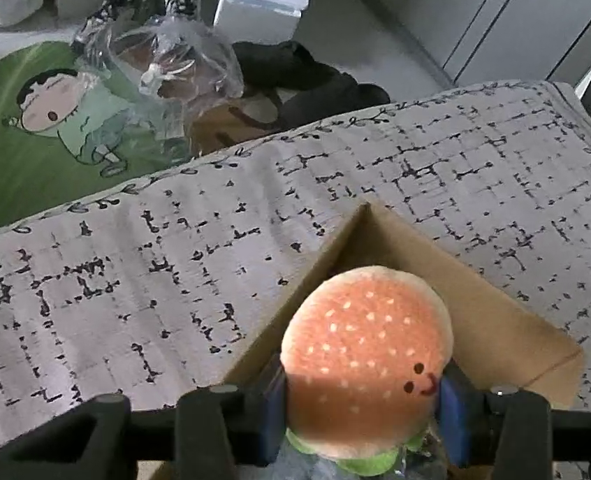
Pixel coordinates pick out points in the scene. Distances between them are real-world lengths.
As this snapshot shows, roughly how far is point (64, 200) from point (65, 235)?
576 millimetres

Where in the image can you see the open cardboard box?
[517, 335]

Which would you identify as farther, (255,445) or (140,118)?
(140,118)

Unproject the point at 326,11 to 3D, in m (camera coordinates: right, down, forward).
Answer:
(0.073, -0.638, 1.355)

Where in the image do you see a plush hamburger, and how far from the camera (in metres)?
[366,369], 0.119 metres

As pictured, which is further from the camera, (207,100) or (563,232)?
(207,100)

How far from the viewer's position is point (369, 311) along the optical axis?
0.126m

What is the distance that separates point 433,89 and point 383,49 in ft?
0.580

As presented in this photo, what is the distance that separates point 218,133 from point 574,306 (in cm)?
72.9

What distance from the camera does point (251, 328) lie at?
12.17 inches

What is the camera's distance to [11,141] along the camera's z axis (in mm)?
843

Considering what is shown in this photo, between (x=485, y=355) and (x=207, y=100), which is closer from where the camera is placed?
(x=485, y=355)

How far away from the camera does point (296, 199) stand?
1.190 feet

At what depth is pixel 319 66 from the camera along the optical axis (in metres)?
1.103

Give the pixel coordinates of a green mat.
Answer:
(20, 133)

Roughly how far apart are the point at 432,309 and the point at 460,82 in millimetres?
1289

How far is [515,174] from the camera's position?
1.452ft

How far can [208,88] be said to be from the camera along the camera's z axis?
3.151ft

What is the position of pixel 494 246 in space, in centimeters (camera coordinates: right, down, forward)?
(15.9, 0.5, 39.6)

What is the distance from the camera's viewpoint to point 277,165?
0.376m

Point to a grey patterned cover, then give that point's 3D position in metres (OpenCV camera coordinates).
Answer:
(56, 293), at (-0.141, 0.031, 0.281)
